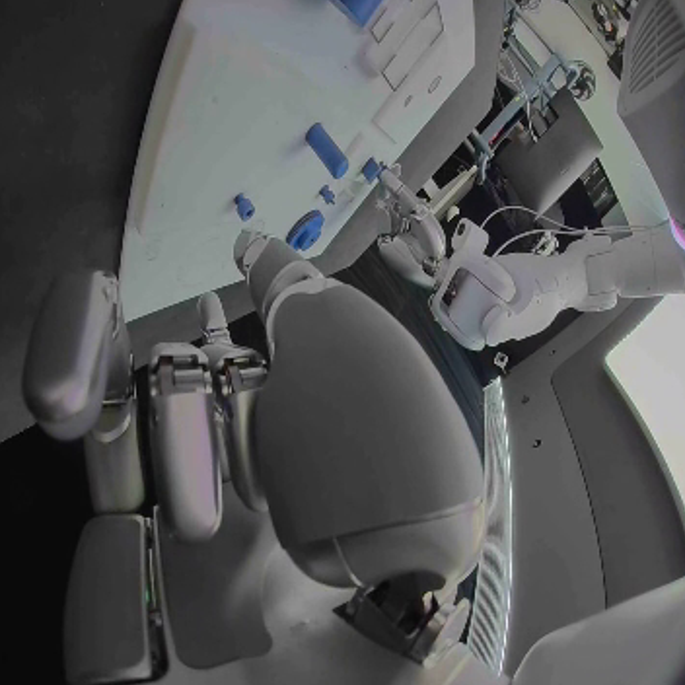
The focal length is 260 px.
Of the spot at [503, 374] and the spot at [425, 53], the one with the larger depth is the spot at [503, 374].
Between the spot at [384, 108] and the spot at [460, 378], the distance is 263.0 centimetres.
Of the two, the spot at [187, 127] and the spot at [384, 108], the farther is the spot at [384, 108].
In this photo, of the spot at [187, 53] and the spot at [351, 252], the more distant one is the spot at [351, 252].
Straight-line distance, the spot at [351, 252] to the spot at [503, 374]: 291.5 centimetres.
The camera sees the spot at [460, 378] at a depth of 255.5 centimetres.
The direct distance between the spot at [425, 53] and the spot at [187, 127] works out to 24.2 centimetres.
